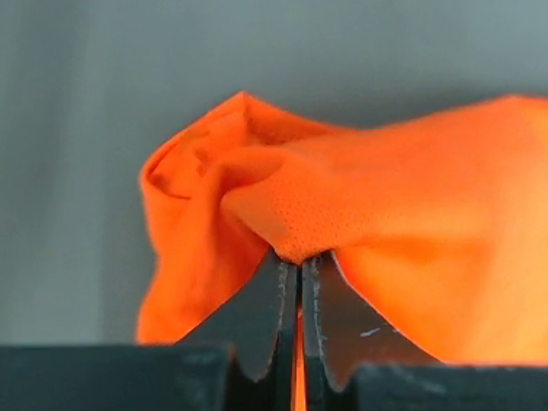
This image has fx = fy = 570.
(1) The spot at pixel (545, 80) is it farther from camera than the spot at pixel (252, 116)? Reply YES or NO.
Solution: YES
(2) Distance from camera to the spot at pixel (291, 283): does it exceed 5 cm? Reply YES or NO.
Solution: YES
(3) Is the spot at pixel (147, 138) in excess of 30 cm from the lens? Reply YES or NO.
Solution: NO
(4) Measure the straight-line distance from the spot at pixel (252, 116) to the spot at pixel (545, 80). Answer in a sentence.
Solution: The distance separating the spot at pixel (252, 116) and the spot at pixel (545, 80) is roughly 14.7 cm.
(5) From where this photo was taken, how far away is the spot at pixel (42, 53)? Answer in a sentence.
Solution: The spot at pixel (42, 53) is at a depth of 19.8 cm.
